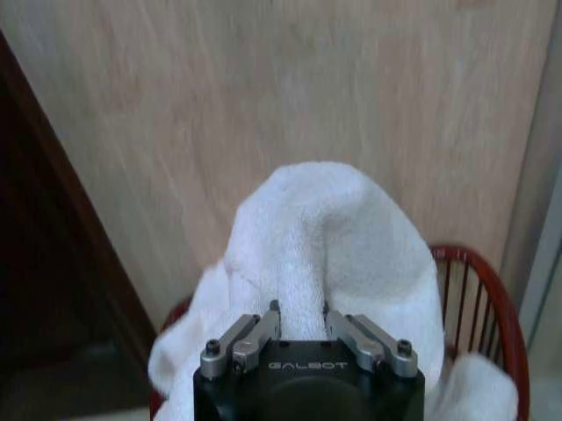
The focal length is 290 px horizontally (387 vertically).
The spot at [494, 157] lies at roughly 11.7 inches from the camera.
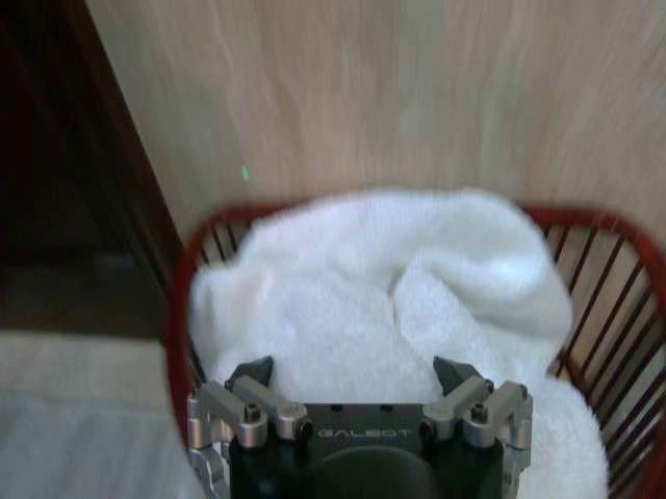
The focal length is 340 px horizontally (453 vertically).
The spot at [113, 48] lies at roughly 10.8 inches from the camera.
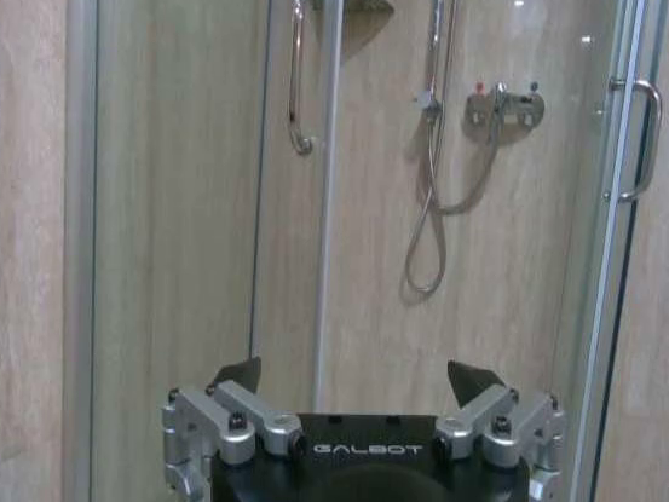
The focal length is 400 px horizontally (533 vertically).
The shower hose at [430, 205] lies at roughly 47.9 inches from the camera.
